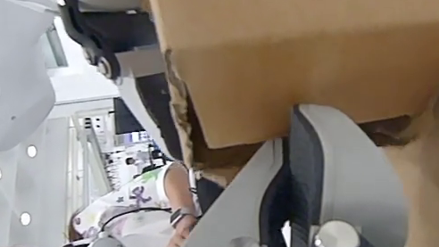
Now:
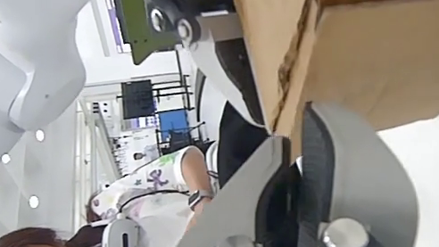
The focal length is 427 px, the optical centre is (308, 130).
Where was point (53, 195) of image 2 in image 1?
[45, 212]
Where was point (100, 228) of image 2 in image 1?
out of view
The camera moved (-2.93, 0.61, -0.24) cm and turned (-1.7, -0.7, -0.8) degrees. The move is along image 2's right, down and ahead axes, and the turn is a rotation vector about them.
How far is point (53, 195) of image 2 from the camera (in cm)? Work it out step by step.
In image 1: (45, 212)
Lens distortion: too large to triangulate
Estimated depth ≈ 540.9 cm
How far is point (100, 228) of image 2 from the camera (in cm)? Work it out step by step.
In image 1: out of view, so can't triangulate
Estimated depth ≈ 101.9 cm
